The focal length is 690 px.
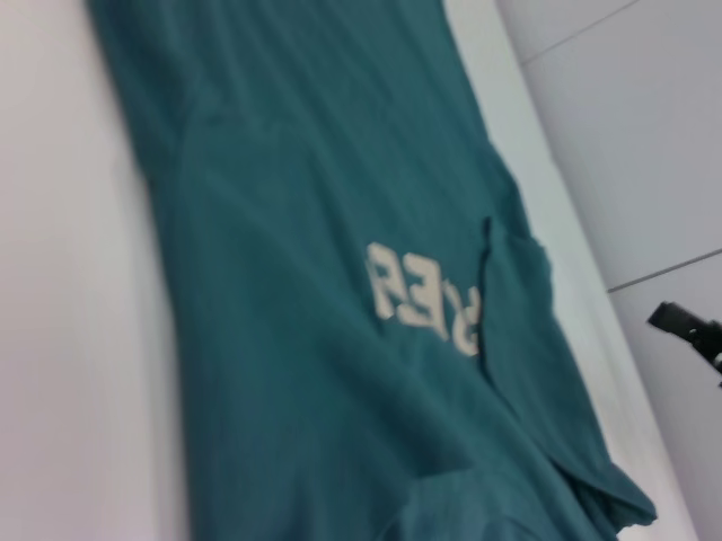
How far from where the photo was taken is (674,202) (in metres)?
0.947

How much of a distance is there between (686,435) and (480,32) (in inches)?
23.25

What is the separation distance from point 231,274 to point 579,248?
0.723 metres

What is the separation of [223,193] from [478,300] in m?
0.270

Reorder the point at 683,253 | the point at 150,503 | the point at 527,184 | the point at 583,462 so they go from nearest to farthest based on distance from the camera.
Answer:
1. the point at 150,503
2. the point at 583,462
3. the point at 527,184
4. the point at 683,253

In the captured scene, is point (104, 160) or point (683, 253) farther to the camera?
point (683, 253)

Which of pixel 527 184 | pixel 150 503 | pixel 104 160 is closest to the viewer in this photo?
pixel 150 503

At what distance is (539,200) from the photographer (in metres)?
0.808

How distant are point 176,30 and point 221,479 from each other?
188 millimetres

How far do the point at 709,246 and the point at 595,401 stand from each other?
38.1cm

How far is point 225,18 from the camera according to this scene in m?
0.336

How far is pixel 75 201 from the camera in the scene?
0.220 metres

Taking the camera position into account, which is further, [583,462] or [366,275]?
[583,462]

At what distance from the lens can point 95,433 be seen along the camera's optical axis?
19.6 centimetres

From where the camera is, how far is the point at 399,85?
1.744 ft

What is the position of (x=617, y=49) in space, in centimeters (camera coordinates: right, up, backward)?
(38.7, 33.3, -101.9)

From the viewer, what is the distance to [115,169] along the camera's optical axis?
240mm

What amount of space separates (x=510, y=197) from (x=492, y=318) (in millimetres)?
182

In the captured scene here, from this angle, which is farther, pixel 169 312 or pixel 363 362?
pixel 363 362

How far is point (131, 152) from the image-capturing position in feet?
0.817

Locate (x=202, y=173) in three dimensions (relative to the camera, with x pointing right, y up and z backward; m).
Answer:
(-0.058, 0.040, -0.266)

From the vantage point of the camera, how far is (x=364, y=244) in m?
0.375

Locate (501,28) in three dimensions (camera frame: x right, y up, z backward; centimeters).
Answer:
(22.5, 37.7, -105.5)
